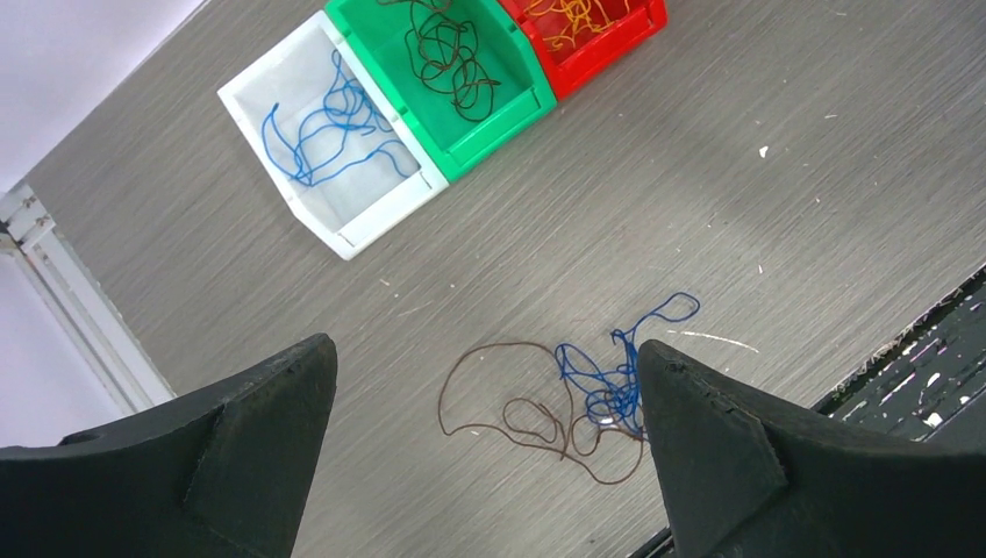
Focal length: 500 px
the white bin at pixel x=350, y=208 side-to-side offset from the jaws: 5.4 in left
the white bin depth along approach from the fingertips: 11.5 in
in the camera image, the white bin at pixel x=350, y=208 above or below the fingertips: above
